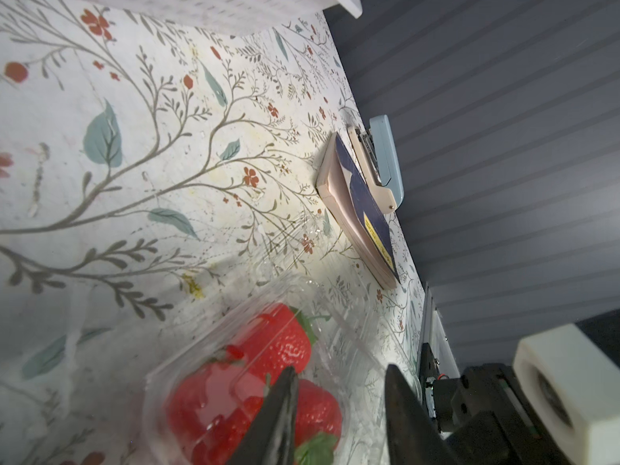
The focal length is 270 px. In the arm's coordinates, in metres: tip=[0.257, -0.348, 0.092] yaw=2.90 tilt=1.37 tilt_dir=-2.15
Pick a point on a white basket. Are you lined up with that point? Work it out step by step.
White basket: pixel (229, 11)
Spot straight below the gripper: (264, 390)
Offset right in the image: about -0.088 m
Offset up in the image: about 0.204 m
Image right, in the arm's axes = (cos(yaw), sin(yaw)) = (cos(2.90), sin(2.90)) = (-0.971, 0.239)
Image up, in the arm's axes = (-sin(yaw), cos(yaw)) = (-0.239, -0.971)
Move = offset right * image right + offset up * image up = -0.088 * (-0.971, 0.239) + 0.204 * (-0.239, -0.971) = (0.037, -0.219) m
New position = tip + move = (0.257, -0.348) + (0.037, -0.219) = (0.294, -0.567) m
Distance to move = sqrt(0.037^2 + (-0.219)^2) = 0.222 m
Lined up (within 0.02 m)? 0.222 >= 0.02, so no
